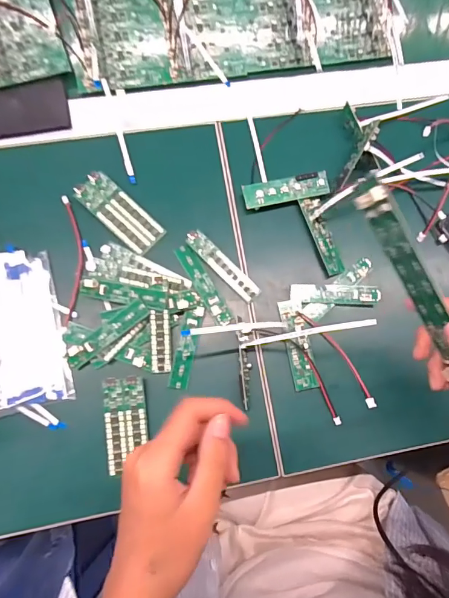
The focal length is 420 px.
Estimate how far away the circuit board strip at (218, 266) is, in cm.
39.3
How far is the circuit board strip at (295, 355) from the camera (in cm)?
38.9
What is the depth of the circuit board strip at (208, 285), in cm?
38.9
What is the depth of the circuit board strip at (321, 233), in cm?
40.8
